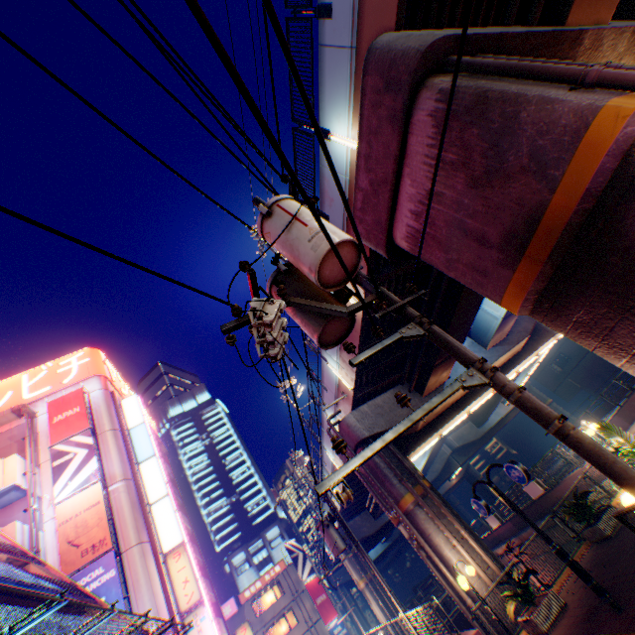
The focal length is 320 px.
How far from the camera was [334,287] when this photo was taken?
4.55 metres

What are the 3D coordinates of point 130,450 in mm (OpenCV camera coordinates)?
(-14312, 10212, 24297)

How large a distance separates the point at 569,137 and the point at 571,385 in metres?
57.9

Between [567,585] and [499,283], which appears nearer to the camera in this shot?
[499,283]

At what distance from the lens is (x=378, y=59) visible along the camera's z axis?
230 inches

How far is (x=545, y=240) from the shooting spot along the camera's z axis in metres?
4.79

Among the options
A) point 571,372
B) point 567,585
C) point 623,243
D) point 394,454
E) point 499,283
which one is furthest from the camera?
point 571,372

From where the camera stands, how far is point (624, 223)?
4008 mm

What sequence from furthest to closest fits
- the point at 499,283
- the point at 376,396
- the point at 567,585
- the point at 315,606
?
the point at 315,606 > the point at 376,396 > the point at 567,585 > the point at 499,283

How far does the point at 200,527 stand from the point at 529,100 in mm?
81432

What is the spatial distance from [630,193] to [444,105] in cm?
298

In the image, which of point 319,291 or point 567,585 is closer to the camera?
point 319,291

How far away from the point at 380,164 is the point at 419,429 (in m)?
14.0

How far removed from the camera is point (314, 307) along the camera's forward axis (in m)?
4.57

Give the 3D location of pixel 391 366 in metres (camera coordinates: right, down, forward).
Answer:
(3.77, 2.50, 16.17)

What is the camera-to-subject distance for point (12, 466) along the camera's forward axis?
2006 cm

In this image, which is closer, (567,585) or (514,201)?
(514,201)

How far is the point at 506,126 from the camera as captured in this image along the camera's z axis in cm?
461

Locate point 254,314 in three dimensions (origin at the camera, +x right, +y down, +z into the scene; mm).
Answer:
(-824, -45, 4152)

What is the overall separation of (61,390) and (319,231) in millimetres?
32729

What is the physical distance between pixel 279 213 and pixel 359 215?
12.5 feet

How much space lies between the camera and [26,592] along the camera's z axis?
606 centimetres

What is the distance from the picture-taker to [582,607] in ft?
26.7
